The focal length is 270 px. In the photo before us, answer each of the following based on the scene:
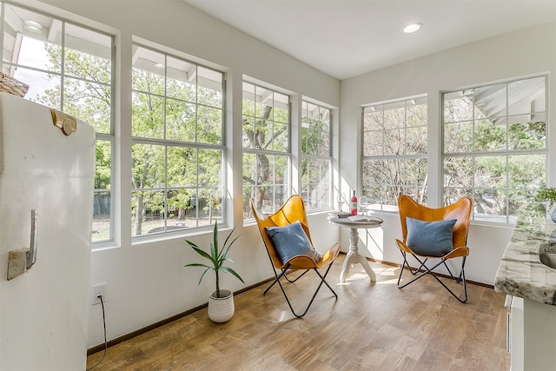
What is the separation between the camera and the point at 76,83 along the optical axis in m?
2.00

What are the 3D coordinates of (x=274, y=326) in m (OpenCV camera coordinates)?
(-0.03, 1.19, 2.27)

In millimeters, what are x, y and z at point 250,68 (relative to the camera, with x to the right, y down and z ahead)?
(-310, -1329, 3055)

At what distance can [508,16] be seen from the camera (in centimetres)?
264

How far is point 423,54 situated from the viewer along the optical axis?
11.4 feet

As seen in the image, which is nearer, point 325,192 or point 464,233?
point 464,233

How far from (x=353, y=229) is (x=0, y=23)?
11.5 feet

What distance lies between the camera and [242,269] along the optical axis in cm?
297

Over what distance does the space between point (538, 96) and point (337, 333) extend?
10.8 ft

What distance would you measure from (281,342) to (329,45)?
317 cm

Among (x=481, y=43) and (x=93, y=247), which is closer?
(x=93, y=247)

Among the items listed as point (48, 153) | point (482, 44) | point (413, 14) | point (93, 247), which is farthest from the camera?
point (482, 44)

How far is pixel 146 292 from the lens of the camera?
7.27 ft

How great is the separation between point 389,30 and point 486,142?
176cm

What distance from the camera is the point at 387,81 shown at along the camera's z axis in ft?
12.7

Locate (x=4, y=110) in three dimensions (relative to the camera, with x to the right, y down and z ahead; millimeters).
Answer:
(-736, -201, 727)

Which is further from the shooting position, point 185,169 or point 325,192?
point 325,192

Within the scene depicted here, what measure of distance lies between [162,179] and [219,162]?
659 mm

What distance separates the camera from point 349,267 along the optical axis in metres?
3.30

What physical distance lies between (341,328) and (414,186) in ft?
7.79

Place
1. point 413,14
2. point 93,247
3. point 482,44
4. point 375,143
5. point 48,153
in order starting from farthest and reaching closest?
point 375,143, point 482,44, point 413,14, point 93,247, point 48,153

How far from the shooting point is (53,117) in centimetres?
96

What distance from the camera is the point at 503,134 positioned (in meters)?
3.11
